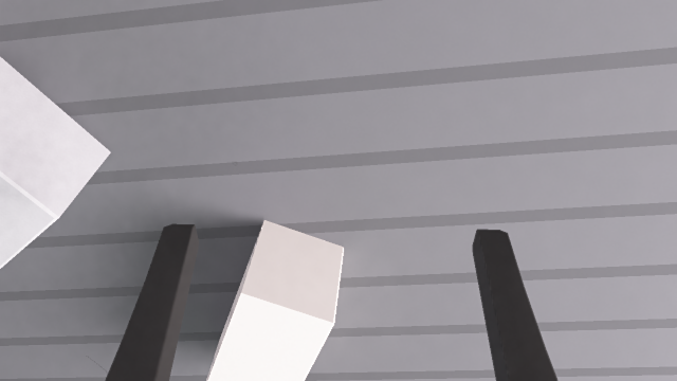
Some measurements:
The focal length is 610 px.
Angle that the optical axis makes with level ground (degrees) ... 56 degrees
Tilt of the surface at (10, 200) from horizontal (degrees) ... 0 degrees
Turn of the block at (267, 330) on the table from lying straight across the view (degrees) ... 70 degrees
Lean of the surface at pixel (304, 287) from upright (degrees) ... 0 degrees
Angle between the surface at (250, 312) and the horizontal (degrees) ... 0 degrees
